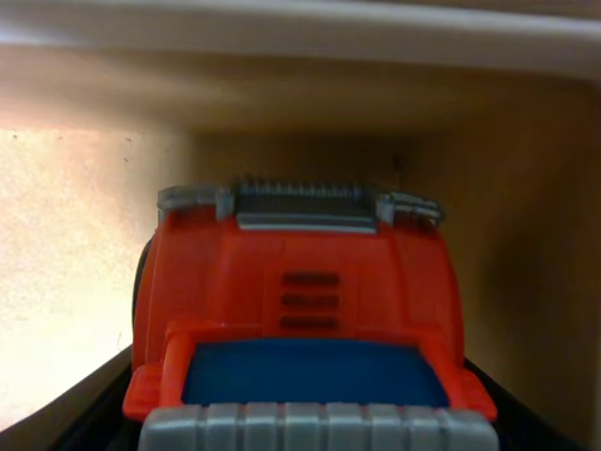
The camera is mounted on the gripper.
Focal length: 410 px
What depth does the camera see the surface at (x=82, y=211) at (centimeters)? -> About 13.9 cm from the camera.
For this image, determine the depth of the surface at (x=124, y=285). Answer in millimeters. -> Somewhere near 144 mm.
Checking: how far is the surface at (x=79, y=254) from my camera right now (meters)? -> Somewhere near 0.141 m.
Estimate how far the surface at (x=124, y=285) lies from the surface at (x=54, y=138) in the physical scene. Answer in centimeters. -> Estimated: 5.6 cm.
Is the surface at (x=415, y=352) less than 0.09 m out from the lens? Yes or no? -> Yes
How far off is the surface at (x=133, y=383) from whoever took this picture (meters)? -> Approximately 0.066 m.
